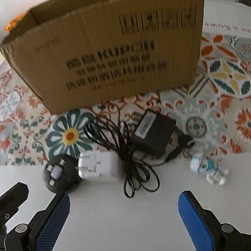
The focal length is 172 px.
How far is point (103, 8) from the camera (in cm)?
11.9
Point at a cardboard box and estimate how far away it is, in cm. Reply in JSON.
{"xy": [110, 49], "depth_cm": 16.6}
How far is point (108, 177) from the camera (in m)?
0.178
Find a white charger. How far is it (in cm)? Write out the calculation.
Pixel: (99, 166)
Edges: (78, 165), (121, 166)
Size in pixels = sqrt((121 - 78)^2 + (166 - 165)^2) = 43 px
Real size ≈ 4.7 cm
Distance = focal length * real size / size in pixels = 172 * 4.7 / 43 = 18.8 cm
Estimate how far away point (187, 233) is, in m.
0.175
